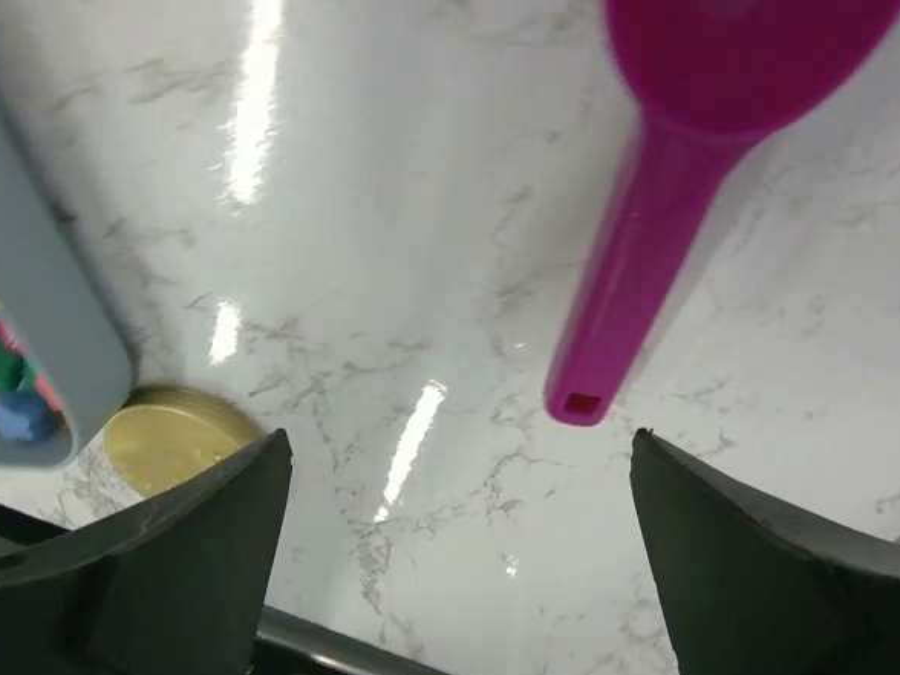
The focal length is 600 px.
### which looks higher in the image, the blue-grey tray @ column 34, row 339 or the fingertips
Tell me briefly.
The blue-grey tray @ column 34, row 339 is higher in the image.

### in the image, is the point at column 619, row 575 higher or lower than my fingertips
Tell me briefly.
The point at column 619, row 575 is lower in the image.

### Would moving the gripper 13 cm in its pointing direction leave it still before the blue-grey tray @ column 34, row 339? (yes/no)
No

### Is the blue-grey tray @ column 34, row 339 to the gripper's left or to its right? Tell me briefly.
For the blue-grey tray @ column 34, row 339, it's left.

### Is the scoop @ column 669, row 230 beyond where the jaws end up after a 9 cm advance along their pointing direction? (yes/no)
No

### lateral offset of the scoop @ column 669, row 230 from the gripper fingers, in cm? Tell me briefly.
Approximately 5.9 cm to the right.

